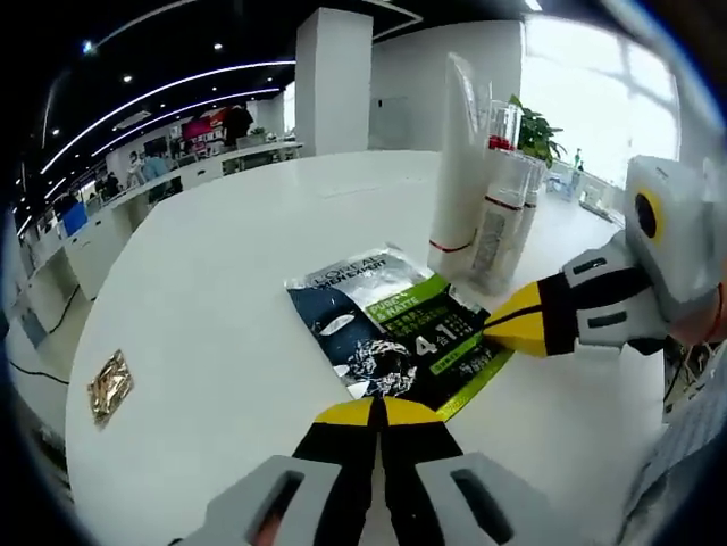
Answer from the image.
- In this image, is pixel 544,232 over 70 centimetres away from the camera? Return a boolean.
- false
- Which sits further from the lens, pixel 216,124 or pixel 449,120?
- pixel 216,124
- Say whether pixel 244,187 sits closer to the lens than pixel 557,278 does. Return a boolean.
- false
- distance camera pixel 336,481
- approx. 5 centimetres
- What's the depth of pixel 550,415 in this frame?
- approx. 10 centimetres
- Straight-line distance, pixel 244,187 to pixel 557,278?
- approx. 62 centimetres
